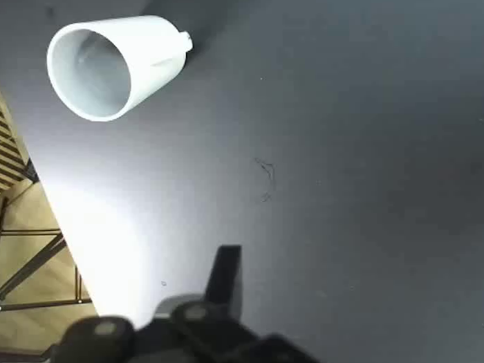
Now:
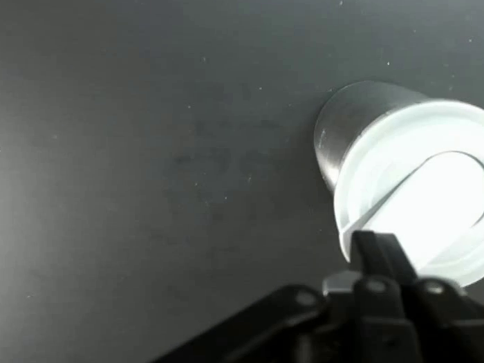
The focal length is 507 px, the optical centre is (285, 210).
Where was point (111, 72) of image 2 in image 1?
[408, 103]
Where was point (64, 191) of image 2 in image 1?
[374, 203]
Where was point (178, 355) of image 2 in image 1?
on the gripper
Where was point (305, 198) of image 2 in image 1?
out of view
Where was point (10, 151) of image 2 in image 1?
[327, 179]
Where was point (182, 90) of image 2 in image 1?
[474, 106]
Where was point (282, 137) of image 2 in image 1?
out of view
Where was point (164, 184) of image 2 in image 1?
[461, 187]
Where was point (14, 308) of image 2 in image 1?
[340, 295]
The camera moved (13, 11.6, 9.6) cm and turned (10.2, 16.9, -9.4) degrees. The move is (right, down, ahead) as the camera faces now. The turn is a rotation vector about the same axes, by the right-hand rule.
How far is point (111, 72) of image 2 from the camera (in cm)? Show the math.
In image 1: (408, 103)
Lens distortion: small
Corrected for the turn = (408, 103) rotated by (-10.2, -16.9, 9.4) degrees = (263, 205)
Parallax in x = 263 - 111 = 152 px
Pixels from centre = 263 - 285 = -22 px
Depth = (focal length * move right - pixels from centre * move ahead) / parallax = (507 * 13 - (-22) * 9.6) / 152 = (6591 - (-211.2)) / 152 = 6802.2 / 152 = 44.8 cm
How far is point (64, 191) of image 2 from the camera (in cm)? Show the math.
In image 1: (374, 203)
Lens distortion: small
Corrected for the turn = (374, 203) rotated by (-10.2, -16.9, 9.4) degrees = (216, 296)
Parallax in x = 216 - 64 = 152 px
Pixels from centre = 216 - 285 = -69 px
Depth = (focal length * move right - pixels from centre * move ahead) / parallax = (507 * 13 - (-69) * 9.6) / 152 = (6591 - (-662.4)) / 152 = 7253.4 / 152 = 47.7 cm
